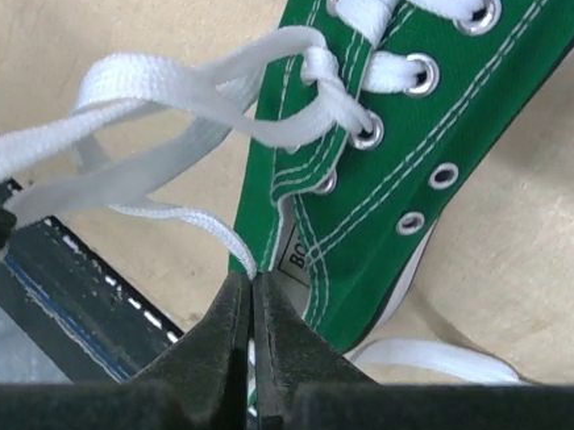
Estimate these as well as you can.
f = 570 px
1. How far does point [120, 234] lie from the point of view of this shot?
About 0.308 m.
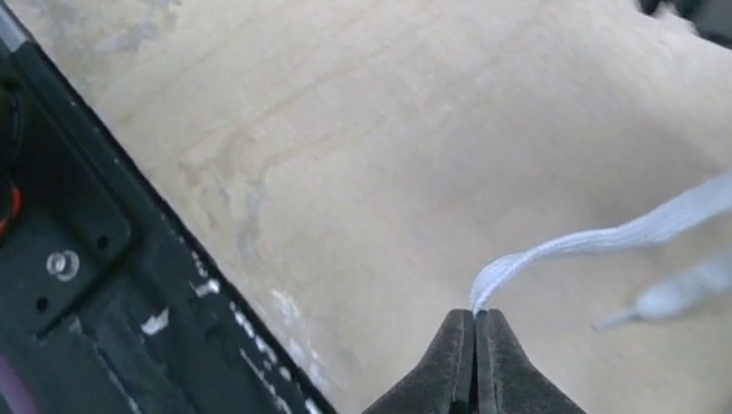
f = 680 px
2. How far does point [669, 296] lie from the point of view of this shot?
About 0.231 m.
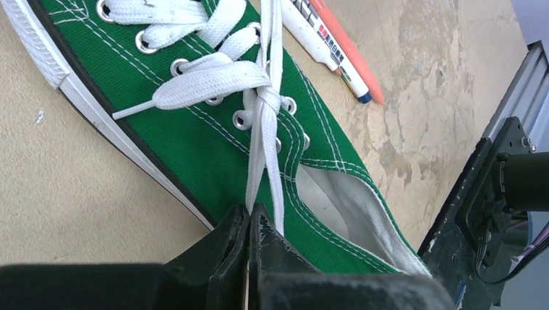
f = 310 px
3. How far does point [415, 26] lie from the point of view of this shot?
About 0.309 m.
